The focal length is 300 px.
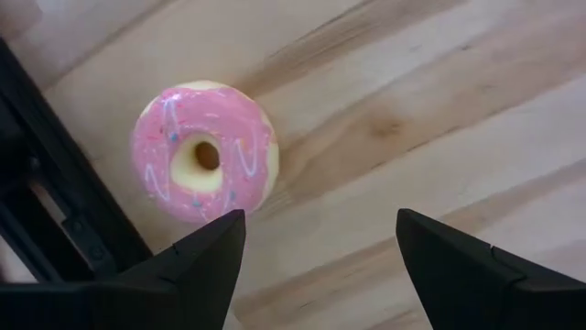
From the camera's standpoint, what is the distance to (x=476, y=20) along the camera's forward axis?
5.89 inches

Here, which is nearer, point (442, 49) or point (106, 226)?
point (442, 49)

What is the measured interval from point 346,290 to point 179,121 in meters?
0.152

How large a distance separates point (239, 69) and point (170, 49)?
4.2cm

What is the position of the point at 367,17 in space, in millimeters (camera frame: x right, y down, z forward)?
(38, -79, 155)

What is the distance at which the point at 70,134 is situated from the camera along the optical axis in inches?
7.52

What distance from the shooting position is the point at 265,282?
0.683 ft

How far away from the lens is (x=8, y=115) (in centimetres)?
16.4

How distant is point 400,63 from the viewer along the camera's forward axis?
0.523ft

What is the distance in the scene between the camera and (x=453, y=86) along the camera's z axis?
0.159m

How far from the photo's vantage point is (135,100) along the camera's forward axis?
0.596 ft

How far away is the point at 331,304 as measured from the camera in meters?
0.207

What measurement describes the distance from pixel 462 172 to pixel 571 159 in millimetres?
57

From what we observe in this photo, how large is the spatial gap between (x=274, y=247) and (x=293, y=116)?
0.290 feet

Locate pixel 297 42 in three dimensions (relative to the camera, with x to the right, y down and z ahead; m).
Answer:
(0.001, -0.069, 0.162)

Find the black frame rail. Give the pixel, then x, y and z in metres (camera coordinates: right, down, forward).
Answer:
(55,184), at (-0.147, 0.010, 0.180)

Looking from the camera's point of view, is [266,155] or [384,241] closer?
[266,155]

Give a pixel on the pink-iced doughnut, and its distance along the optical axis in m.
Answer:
(203, 151), 0.165 m
